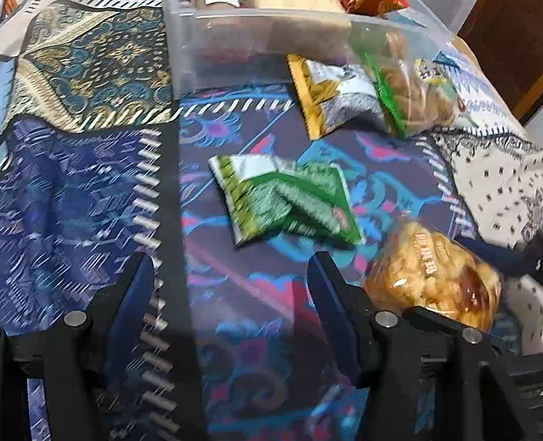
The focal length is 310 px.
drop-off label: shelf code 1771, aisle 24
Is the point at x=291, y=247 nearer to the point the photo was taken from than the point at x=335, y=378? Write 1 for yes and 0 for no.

0

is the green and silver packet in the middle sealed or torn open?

it looks sealed

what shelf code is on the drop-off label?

the shelf code is 1771.

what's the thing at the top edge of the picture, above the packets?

it's a grey box or bin with some things inside it.

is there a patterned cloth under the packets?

yes, there is

